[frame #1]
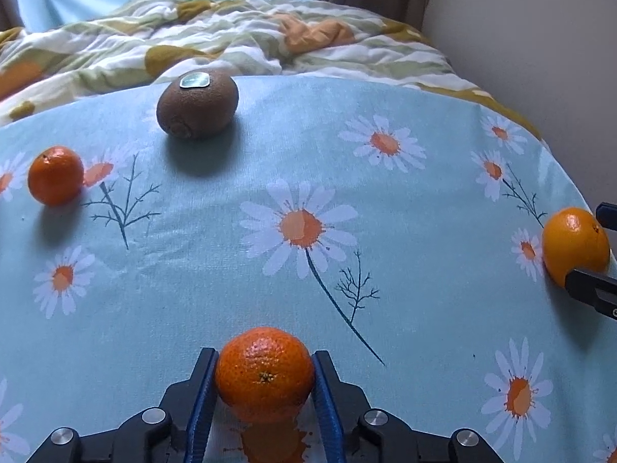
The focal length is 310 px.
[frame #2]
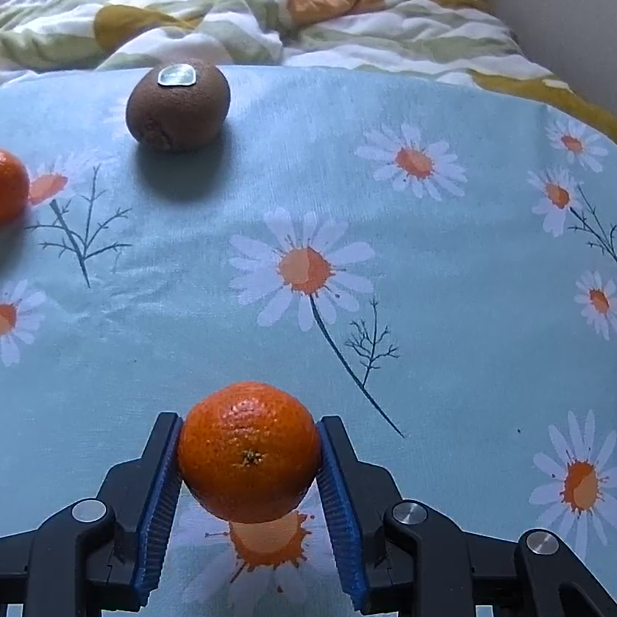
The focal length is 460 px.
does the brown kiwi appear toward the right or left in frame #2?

left

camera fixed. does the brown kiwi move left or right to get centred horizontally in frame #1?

right

